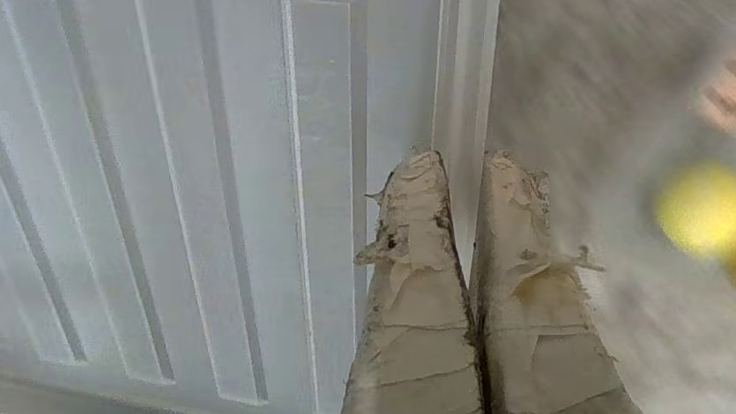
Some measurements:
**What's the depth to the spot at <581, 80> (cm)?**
The distance between the camera and the spot at <581, 80> comes out to 40.5 cm.

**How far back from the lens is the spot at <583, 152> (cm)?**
Relative to the camera, the spot at <583, 152> sits at a depth of 42.5 cm.

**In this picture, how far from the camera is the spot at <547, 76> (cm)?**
The depth of the spot at <547, 76> is 40.8 cm.

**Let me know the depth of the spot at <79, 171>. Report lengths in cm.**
The depth of the spot at <79, 171> is 48.0 cm.

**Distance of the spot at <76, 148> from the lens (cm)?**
The z-distance from the camera to the spot at <76, 148> is 46.9 cm.

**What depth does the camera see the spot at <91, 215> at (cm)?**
The estimated depth of the spot at <91, 215> from the camera is 50.0 cm.

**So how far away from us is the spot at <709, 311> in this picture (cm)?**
The spot at <709, 311> appears at a camera distance of 45.6 cm.

